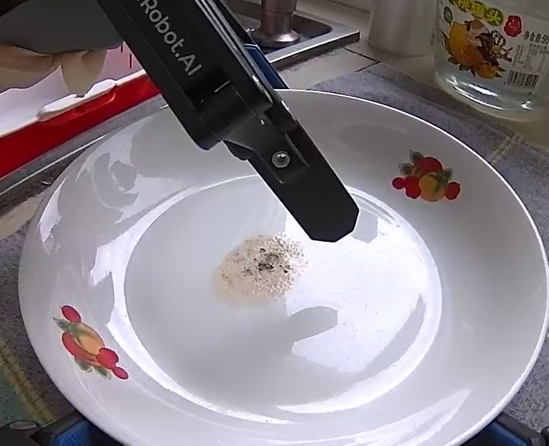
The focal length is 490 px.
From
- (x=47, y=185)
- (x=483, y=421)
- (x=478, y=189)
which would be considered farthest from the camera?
(x=47, y=185)

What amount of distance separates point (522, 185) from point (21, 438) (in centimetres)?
26.6

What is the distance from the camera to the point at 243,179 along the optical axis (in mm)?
202

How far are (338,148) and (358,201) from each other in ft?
0.084

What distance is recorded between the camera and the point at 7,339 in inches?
6.76

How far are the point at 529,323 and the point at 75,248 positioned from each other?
143 millimetres

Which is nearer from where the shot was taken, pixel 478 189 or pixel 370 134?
pixel 478 189

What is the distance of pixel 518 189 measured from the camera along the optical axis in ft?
0.832

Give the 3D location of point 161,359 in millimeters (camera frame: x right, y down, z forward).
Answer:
(-35, 41, 144)

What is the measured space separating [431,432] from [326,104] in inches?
5.60

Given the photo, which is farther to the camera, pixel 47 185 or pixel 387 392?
pixel 47 185

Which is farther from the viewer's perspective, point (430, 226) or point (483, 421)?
point (430, 226)

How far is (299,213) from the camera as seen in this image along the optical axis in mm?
146

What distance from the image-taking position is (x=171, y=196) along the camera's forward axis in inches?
7.56

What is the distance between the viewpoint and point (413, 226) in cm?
19.0

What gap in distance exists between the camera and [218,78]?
109 mm

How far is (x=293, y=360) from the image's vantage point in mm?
149

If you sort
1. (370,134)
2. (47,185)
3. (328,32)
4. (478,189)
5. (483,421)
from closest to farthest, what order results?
(483,421) < (478,189) < (370,134) < (47,185) < (328,32)

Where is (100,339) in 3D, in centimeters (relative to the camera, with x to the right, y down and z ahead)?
(-5.2, 3.3, 13.8)

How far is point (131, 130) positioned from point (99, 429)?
0.121 meters

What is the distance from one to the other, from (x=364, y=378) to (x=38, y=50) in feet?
0.518

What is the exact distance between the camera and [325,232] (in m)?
0.150

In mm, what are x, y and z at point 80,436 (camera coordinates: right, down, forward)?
(-44, 46, 97)
